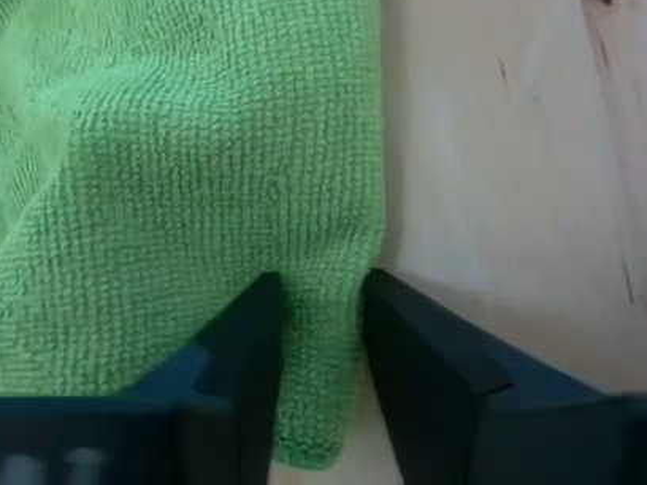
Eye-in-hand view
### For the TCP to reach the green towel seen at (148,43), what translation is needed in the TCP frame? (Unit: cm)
left by 3.9 centimeters; up by 5.0 centimeters; forward by 2.7 centimeters

